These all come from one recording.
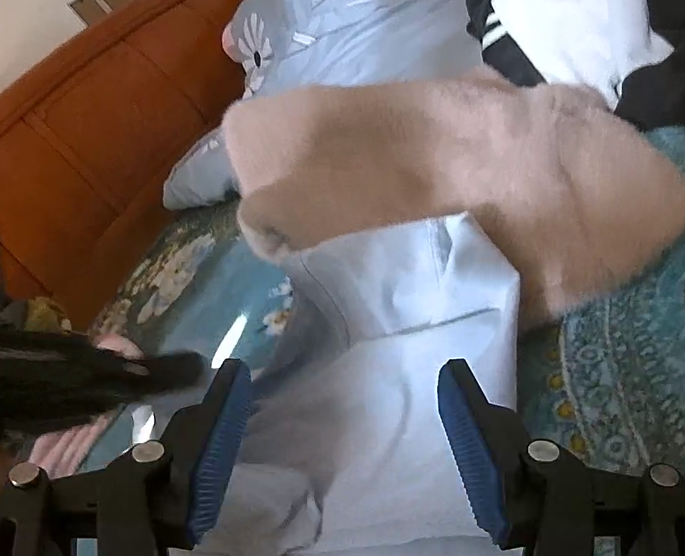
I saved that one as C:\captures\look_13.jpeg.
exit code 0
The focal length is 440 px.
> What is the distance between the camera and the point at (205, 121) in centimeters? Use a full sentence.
Looking through the camera, the point at (205, 121) is about 115.5 centimeters away.
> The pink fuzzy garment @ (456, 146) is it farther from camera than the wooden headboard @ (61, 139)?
No
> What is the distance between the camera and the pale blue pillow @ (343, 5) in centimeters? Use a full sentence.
The camera is separated from the pale blue pillow @ (343, 5) by 74.0 centimeters.
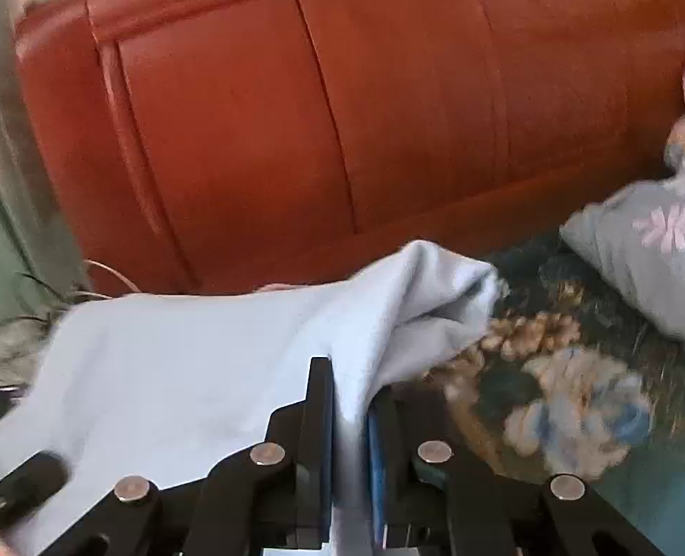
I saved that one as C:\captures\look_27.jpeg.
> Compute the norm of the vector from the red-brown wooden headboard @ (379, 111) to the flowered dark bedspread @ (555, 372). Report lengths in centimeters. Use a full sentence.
The distance from the red-brown wooden headboard @ (379, 111) to the flowered dark bedspread @ (555, 372) is 43.7 centimeters.
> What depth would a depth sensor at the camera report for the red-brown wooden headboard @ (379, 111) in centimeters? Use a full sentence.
The red-brown wooden headboard @ (379, 111) appears at a camera distance of 58.4 centimeters.
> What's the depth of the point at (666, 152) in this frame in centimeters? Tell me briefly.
The camera depth at the point at (666, 152) is 78.9 centimeters.
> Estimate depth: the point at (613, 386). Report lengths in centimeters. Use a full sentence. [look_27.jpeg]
Seen from the camera, the point at (613, 386) lies at a depth of 47.5 centimeters.
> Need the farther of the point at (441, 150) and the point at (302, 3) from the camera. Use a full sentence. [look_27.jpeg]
Between the point at (302, 3) and the point at (441, 150), the one that lies farther from the camera is the point at (441, 150).
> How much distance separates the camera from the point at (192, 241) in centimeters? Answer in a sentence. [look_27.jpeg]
The camera's distance to the point at (192, 241) comes out to 58.7 centimeters.
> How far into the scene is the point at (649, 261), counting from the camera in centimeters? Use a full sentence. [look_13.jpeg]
The camera is separated from the point at (649, 261) by 16.4 centimeters.
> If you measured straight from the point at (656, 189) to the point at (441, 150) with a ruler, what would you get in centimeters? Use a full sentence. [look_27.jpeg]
The direct distance between the point at (656, 189) and the point at (441, 150) works out to 43.1 centimeters.
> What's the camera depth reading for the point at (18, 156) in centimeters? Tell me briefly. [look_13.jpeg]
The camera depth at the point at (18, 156) is 80.9 centimeters.
